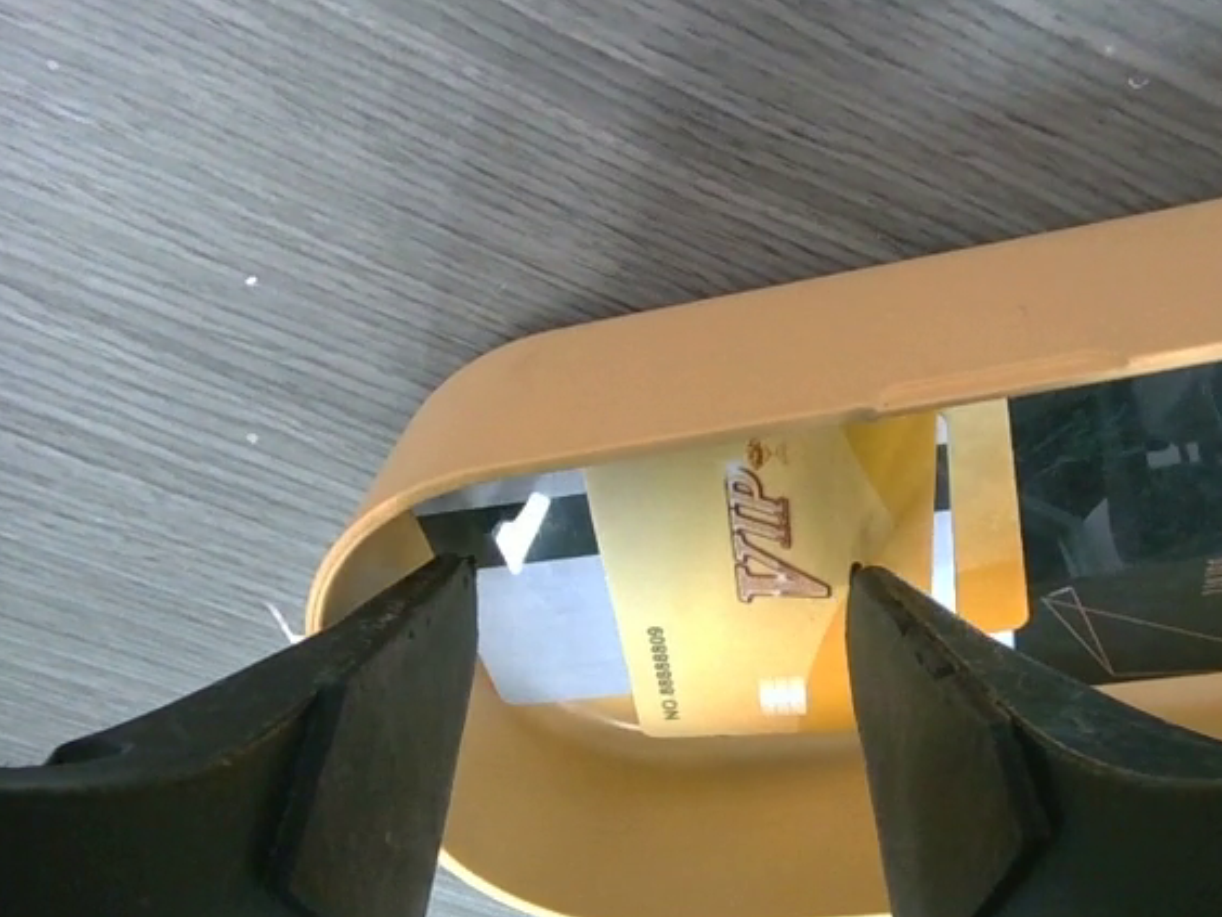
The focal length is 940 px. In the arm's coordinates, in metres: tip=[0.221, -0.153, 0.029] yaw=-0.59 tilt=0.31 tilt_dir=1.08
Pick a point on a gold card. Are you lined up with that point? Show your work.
Gold card: pixel (733, 523)
Spot straight below the gripper: (659, 564)
Gap right in the picture ≈ 0.012 m
Gap up in the picture ≈ 0.009 m
Picture right, in the arm's axes = (cos(yaw), sin(yaw)) = (cos(-0.59), sin(-0.59)) = (0.831, -0.556)
Picture up, in the arm's axes = (-sin(yaw), cos(yaw)) = (0.556, 0.831)
Move = gap right * picture right + gap up * picture up = 0.012 * (0.831, -0.556) + 0.009 * (0.556, 0.831) = (0.015, 0.001) m
Goal = tip + move = (0.221, -0.153) + (0.015, 0.001) = (0.236, -0.152) m
Distance to move = sqrt(0.015^2 + 0.001^2) = 0.015 m
Lined up (within 0.02 m)? 0.015 < 0.02, so yes
